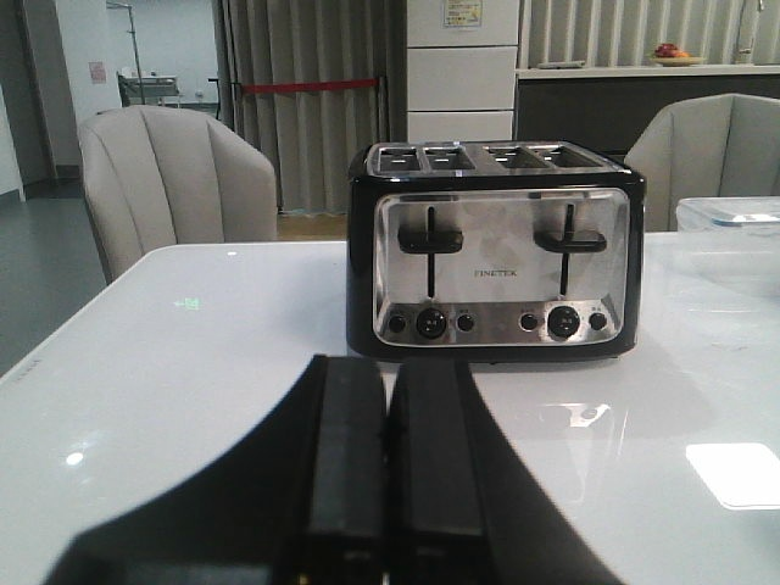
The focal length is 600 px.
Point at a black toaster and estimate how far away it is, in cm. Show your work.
Location: (496, 250)
Endpoints: (348, 249), (641, 253)
Size in pixels = √((641 - 348)² + (253 - 249)²) = 293 px
True size ≈ 24.7 cm
Distance = focal length · true size / size in pixels = 600 · 24.7 / 293 = 50.6 cm
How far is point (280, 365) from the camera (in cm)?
55.6
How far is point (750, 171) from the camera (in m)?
1.583
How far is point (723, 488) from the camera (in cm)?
38.6
